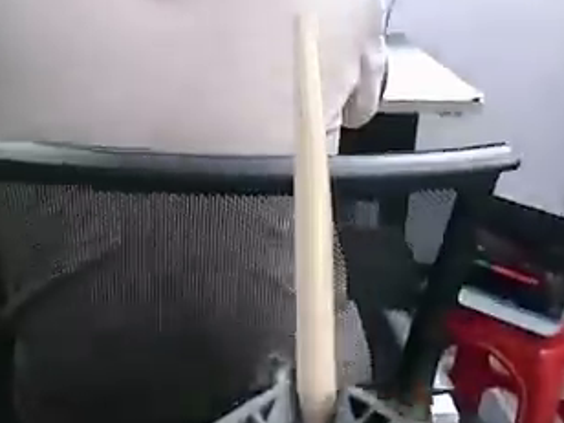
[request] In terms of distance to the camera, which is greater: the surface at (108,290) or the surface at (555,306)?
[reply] The surface at (555,306)
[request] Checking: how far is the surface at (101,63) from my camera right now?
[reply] 76 cm
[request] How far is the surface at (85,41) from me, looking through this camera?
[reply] 76 cm
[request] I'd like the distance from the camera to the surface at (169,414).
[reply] 81 cm
